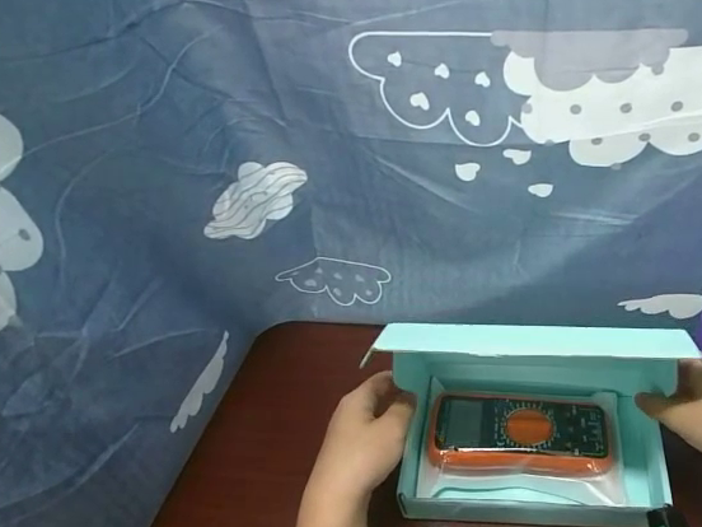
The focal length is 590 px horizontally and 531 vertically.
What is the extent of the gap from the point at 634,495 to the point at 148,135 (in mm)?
510

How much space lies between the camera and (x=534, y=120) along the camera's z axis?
0.462m

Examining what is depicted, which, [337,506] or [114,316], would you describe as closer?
[337,506]

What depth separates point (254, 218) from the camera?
609 millimetres

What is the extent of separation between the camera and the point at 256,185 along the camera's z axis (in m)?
0.604

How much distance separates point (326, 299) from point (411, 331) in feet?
1.005

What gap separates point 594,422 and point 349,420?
0.796 feet

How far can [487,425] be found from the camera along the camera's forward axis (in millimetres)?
529

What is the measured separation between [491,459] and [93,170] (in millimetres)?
401

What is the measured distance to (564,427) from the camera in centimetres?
51.5

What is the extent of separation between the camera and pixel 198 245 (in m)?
0.601

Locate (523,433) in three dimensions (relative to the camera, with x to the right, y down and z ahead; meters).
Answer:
(0.157, 0.175, 0.515)

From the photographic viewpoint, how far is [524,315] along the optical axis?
0.622 meters

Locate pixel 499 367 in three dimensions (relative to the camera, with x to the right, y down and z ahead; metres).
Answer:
(0.151, 0.118, 0.583)

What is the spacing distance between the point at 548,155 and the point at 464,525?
0.368 metres

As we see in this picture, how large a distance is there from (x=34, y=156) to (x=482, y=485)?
438mm

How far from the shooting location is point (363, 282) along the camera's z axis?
0.704m

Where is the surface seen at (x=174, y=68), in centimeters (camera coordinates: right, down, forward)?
(-12.8, -16.1, 50.6)

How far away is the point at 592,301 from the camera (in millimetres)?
604
